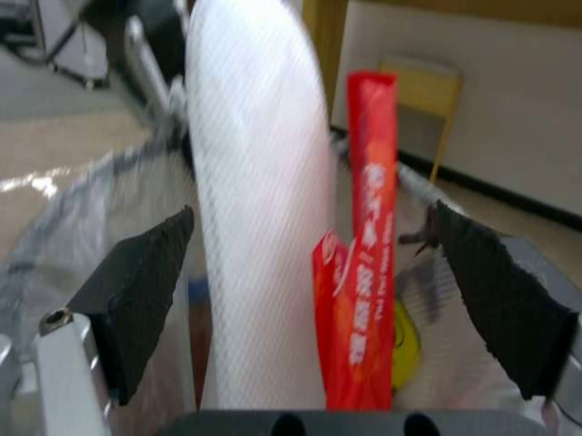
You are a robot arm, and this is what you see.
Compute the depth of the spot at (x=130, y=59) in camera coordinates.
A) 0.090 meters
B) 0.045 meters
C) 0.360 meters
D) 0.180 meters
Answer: D
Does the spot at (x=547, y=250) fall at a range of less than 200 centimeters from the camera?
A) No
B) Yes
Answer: B
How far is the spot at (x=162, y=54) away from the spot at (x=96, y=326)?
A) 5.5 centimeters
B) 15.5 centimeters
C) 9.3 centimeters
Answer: B
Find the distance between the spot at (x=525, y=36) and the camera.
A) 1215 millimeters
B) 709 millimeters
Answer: A
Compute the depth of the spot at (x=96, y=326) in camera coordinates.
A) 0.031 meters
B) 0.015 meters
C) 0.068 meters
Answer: C
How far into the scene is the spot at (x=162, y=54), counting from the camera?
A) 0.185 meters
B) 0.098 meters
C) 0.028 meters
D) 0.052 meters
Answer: A
